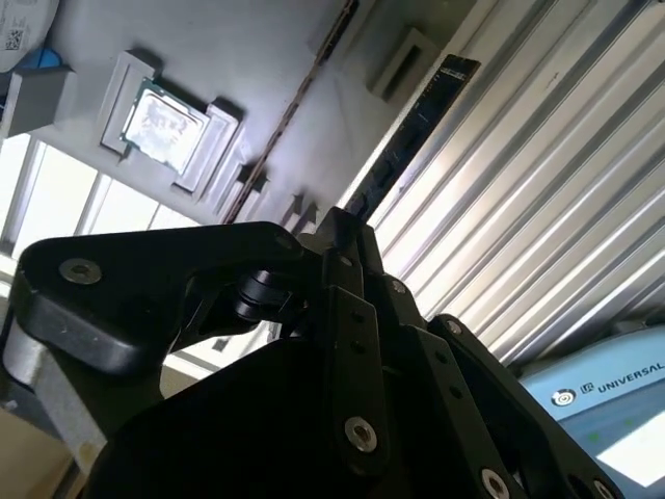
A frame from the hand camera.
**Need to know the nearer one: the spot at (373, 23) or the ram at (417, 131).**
The ram at (417, 131)

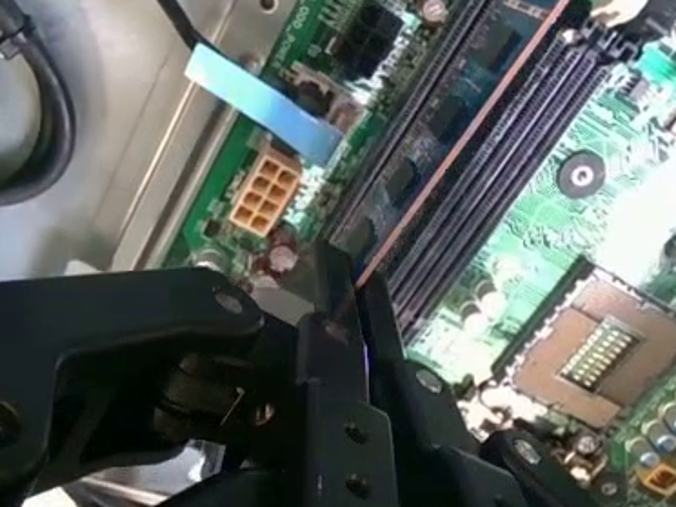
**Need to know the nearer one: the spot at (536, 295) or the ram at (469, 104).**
The ram at (469, 104)

